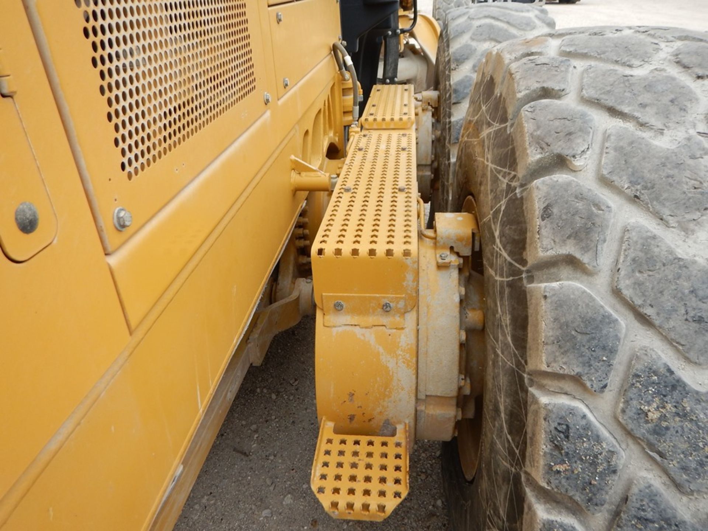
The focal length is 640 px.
<question>please estimate depth for the black hydraulic hose seen at (352, 72)
Give it in meters. Answer in JSON.</question>
<answer>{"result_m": 2.79}</answer>
